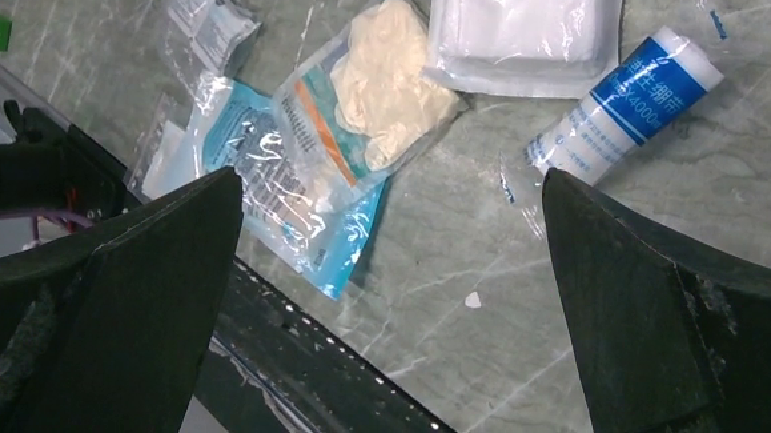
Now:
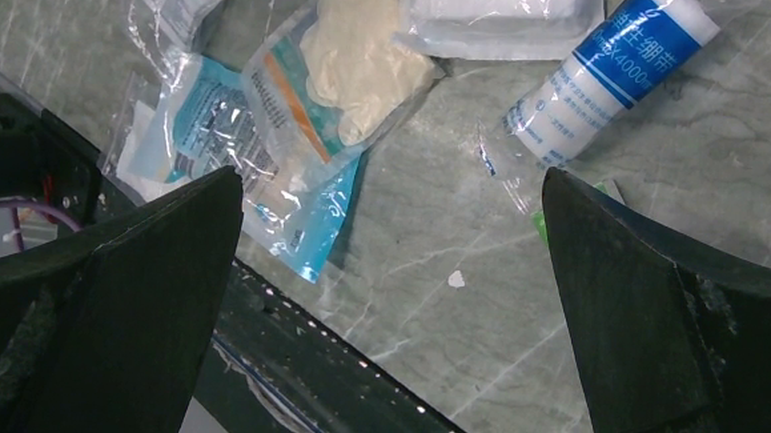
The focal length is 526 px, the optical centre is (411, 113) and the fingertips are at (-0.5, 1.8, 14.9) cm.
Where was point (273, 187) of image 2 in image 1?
[299, 207]
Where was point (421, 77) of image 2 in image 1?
[446, 109]
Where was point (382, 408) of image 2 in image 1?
[397, 424]
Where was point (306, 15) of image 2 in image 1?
[338, 46]
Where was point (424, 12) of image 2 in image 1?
[452, 50]
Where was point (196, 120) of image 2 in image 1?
[226, 141]
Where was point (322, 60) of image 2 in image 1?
[351, 89]
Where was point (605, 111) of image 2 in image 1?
[618, 147]
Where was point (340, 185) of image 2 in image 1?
[364, 208]
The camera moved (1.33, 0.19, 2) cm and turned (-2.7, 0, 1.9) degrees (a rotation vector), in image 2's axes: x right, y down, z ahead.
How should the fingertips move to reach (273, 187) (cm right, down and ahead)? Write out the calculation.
In image 1: (299, 207)
Lens distortion: small
Corrected for the turn = (299, 207) rotated by (2.7, 0, -1.9) degrees = (303, 185)
Parallax in x = 303 − 273 = 30 px
Pixels from centre = 303 − 411 = -108 px
Depth = (focal length × move right − pixels from centre × move ahead) ÷ parallax = (526 × 1.33 − (-108) × 2) ÷ 30 = (699.58 − (-216)) ÷ 30 = 915.58 ÷ 30 = 30.5 cm
Right of the camera = (x − centre x) × depth ÷ focal length = (273 − 411) × 30.5 ÷ 526 = -8.0 cm
Down from the camera = (y − centre y) × depth ÷ focal length = (187 − 113) × 30.5 ÷ 526 = 4.3 cm
Offset = (right, down, depth) − fingertips = (-8.0, 4.3, 30.5) − (-0.5, 1.8, 14.9) = (-7.5, 2.5, 15.6) cm
Would the fingertips close on that exact spot? no
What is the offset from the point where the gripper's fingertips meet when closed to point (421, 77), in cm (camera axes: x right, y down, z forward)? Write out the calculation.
In image 1: (446, 109)
Lens distortion: small
Corrected for the turn = (446, 109) rotated by (2.7, 0, -1.9) degrees = (445, 83)
Parallax in x = 445 − 421 = 24 px
Pixels from centre = 445 − 411 = 34 px
Depth = (focal length × move right − pixels from centre × move ahead) ÷ parallax = (526 × 1.33 − 34 × 2) ÷ 24 = (699.58 − 68) ÷ 24 = 631.58 ÷ 24 = 26.3 cm
Right of the camera = (x − centre x) × depth ÷ focal length = (421 − 411) × 26.3 ÷ 526 = 0.5 cm
Down from the camera = (y − centre y) × depth ÷ focal length = (77 − 113) × 26.3 ÷ 526 = -1.8 cm
Offset = (right, down, depth) − fingertips = (0.5, -1.8, 26.3) − (-0.5, 1.8, 14.9) = (1.0, -3.6, 11.4) cm
Would the fingertips close on that exact spot? no
